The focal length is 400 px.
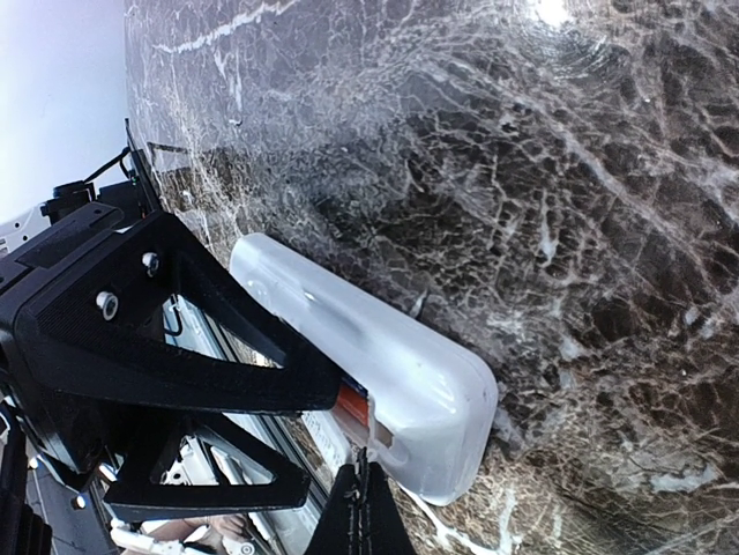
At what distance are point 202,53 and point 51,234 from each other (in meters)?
0.14

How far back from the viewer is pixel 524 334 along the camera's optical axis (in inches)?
3.09

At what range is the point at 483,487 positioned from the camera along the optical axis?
0.10 metres

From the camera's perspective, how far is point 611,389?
64 mm

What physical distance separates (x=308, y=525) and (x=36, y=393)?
281 mm

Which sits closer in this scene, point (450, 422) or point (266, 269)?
point (450, 422)

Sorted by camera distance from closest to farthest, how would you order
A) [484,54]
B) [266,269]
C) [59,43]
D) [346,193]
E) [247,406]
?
[484,54] → [247,406] → [346,193] → [266,269] → [59,43]

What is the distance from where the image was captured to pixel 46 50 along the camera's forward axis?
1.306 ft

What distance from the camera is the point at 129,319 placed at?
0.10 meters

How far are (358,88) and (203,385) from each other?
0.08 metres

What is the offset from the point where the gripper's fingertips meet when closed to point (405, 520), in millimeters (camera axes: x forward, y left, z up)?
(57, -20, -54)

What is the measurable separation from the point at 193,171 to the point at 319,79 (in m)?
0.18

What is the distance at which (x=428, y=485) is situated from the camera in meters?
0.09

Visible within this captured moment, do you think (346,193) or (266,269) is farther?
(266,269)

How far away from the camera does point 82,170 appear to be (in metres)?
0.57

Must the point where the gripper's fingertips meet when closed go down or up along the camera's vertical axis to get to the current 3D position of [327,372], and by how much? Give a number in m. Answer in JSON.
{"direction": "up", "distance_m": 0.027}

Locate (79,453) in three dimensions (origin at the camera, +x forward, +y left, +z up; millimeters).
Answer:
(97, 90, -57)

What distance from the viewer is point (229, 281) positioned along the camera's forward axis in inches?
4.42

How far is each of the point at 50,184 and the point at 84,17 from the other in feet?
0.98

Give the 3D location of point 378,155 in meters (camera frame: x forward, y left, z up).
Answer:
(0.099, -0.005, 0.032)

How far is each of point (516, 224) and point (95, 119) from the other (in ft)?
2.31

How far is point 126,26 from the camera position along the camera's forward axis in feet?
1.34

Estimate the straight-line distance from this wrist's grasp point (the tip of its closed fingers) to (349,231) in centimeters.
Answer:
7.1

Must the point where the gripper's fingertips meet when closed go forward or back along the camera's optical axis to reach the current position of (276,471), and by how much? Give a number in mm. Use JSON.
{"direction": "forward", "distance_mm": 46}

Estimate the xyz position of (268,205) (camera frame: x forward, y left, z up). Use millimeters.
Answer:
(163, 38, 31)

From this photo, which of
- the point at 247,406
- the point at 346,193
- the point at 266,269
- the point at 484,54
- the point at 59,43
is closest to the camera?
the point at 484,54
